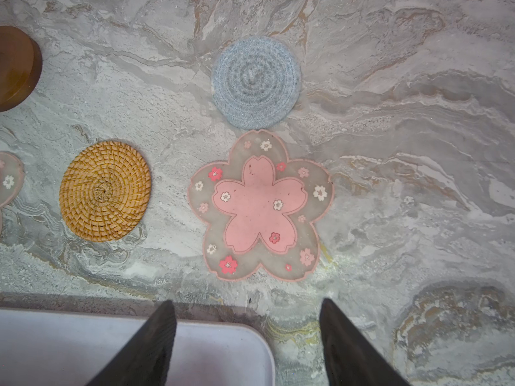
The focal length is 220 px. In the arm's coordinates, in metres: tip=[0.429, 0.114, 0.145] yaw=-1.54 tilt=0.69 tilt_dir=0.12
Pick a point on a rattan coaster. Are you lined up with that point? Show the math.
Rattan coaster: at (105, 187)
Spot straight below the gripper: (254, 272)
Error right in the picture ≈ -0.168 m
Error up in the picture ≈ 0.083 m
Picture right, in the arm's axes = (cos(yaw), sin(yaw)) = (cos(-1.54), sin(-1.54)) = (0.031, -1.000)
Picture up, in the arm's axes = (-sin(yaw), cos(yaw)) = (1.000, 0.031)
Move = error right · picture right + error up · picture up = -0.168 · (0.031, -1.000) + 0.083 · (1.000, 0.031) = (0.078, 0.171) m
Target = tip + move = (0.429, 0.114) + (0.078, 0.171) = (0.507, 0.285) m
Length of the move = √(0.078² + 0.171²) = 0.188 m
Lined up (within 0.02 m)? 0.188 ≥ 0.02, so no
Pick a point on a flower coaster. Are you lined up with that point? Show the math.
Flower coaster: at (259, 197)
Spot straight below the gripper: (254, 272)
Error right in the picture ≈ 0.006 m
Error up in the picture ≈ 0.071 m
Picture right, in the arm's axes = (cos(yaw), sin(yaw)) = (cos(-1.54), sin(-1.54)) = (0.031, -1.000)
Picture up, in the arm's axes = (-sin(yaw), cos(yaw)) = (1.000, 0.031)
Move = error right · picture right + error up · picture up = 0.006 · (0.031, -1.000) + 0.071 · (1.000, 0.031) = (0.071, -0.004) m
Target = tip + move = (0.429, 0.114) + (0.071, -0.004) = (0.500, 0.110) m
Length of the move = √(0.071² + (-0.004)²) = 0.071 m
Lined up (within 0.02 m)? 0.071 ≥ 0.02, so no
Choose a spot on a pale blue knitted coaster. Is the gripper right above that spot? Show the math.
Pale blue knitted coaster: at (255, 71)
Spot straight below the gripper: (254, 272)
Error right in the picture ≈ 0.002 m
Error up in the picture ≈ 0.211 m
Picture right, in the arm's axes = (cos(yaw), sin(yaw)) = (cos(-1.54), sin(-1.54)) = (0.031, -1.000)
Picture up, in the arm's axes = (-sin(yaw), cos(yaw)) = (1.000, 0.031)
Move = error right · picture right + error up · picture up = 0.002 · (0.031, -1.000) + 0.211 · (1.000, 0.031) = (0.211, 0.005) m
Target = tip + move = (0.429, 0.114) + (0.211, 0.005) = (0.640, 0.119) m
Length of the move = √(0.211² + 0.005²) = 0.211 m
Lined up (within 0.02 m)? 0.211 ≥ 0.02, so no
